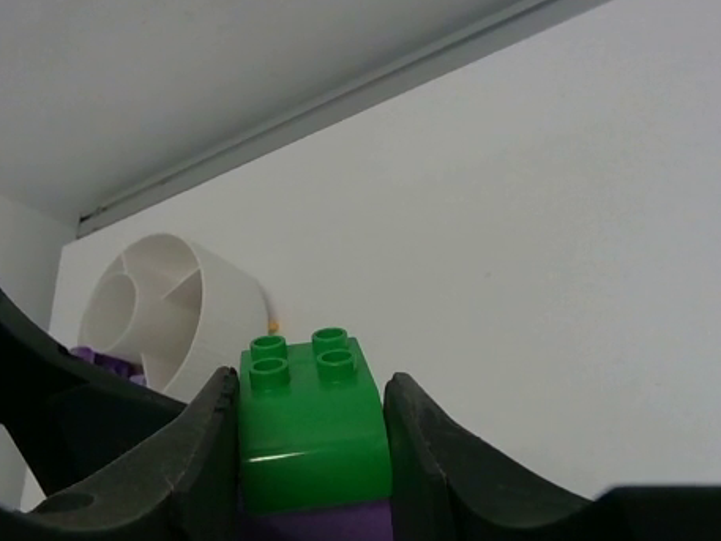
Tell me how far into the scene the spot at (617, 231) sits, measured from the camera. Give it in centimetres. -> ~39 centimetres
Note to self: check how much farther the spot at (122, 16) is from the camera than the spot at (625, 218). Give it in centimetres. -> ~14 centimetres
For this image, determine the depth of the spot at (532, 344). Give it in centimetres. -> ~39 centimetres
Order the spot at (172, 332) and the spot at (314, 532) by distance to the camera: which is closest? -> The spot at (314, 532)
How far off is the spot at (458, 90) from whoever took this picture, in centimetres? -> ~50 centimetres
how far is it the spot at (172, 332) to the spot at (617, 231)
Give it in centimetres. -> ~31 centimetres
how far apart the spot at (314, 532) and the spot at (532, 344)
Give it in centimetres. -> ~29 centimetres
